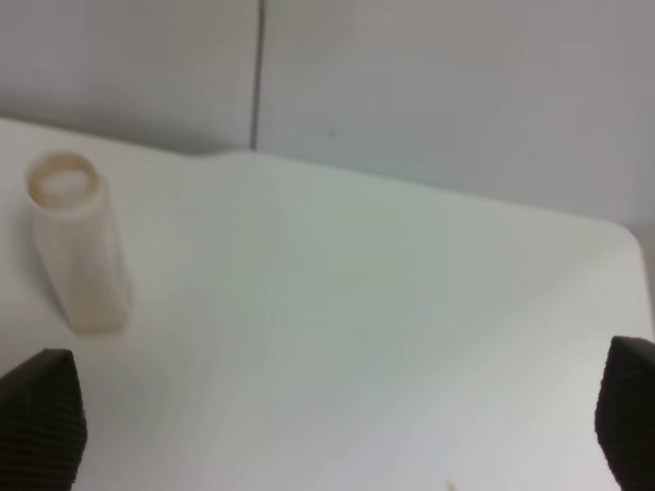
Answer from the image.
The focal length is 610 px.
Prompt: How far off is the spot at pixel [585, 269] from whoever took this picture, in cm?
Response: about 56.8 cm

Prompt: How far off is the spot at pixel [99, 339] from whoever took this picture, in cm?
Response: about 46.0 cm

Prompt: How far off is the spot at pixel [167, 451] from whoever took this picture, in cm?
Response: about 41.7 cm

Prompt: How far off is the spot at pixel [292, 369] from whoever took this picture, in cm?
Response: about 46.6 cm

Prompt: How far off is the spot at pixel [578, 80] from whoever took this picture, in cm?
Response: about 47.5 cm

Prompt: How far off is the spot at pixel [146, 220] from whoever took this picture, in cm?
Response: about 53.2 cm

